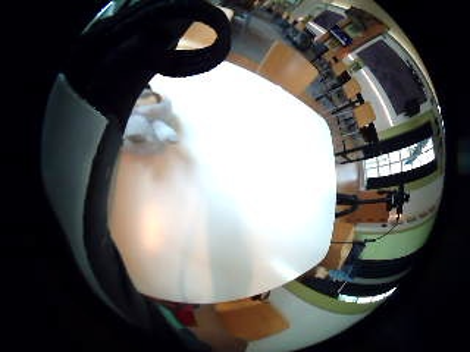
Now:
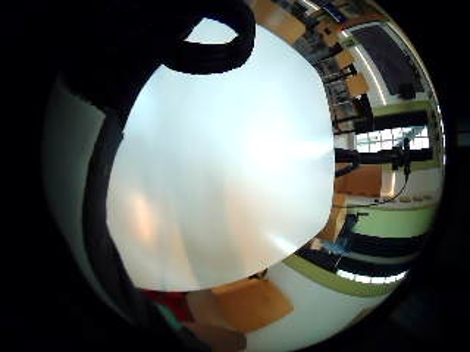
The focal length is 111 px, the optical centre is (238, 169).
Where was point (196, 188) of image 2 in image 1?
[231, 244]
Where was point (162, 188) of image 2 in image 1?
[210, 245]
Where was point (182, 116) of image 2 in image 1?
[223, 201]
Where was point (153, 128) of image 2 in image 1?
[204, 209]
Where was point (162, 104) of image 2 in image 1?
[208, 192]
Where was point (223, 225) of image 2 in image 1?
[245, 264]
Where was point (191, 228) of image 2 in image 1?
[225, 266]
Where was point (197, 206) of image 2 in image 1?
[230, 254]
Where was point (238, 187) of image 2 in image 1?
[256, 242]
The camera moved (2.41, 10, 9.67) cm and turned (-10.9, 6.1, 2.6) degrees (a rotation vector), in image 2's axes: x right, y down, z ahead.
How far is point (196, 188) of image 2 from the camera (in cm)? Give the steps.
In image 1: (231, 244)
Lens distortion: too large to triangulate
Depth by eye ≈ 14.6 cm
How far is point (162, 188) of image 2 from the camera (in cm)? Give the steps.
In image 1: (210, 245)
Lens distortion: too large to triangulate
Depth by eye ≈ 12.7 cm
